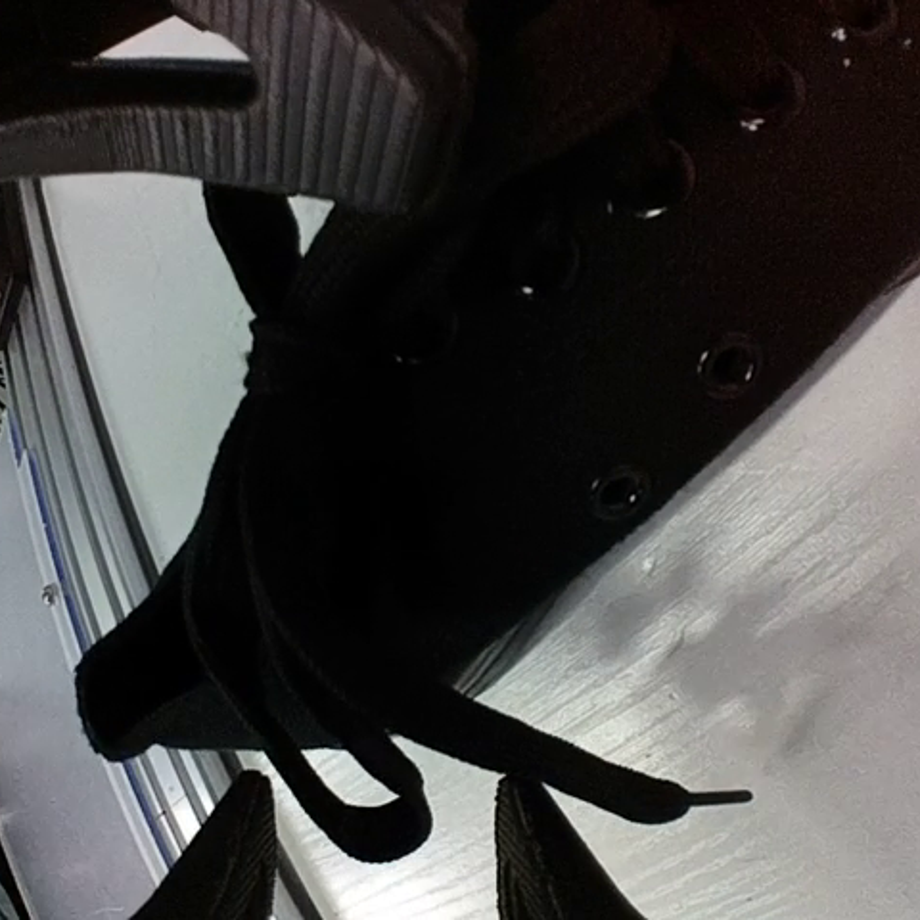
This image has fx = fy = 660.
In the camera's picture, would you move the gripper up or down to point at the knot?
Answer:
up
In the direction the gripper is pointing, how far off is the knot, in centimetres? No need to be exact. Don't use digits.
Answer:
one centimetre
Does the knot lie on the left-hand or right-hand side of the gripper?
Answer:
left
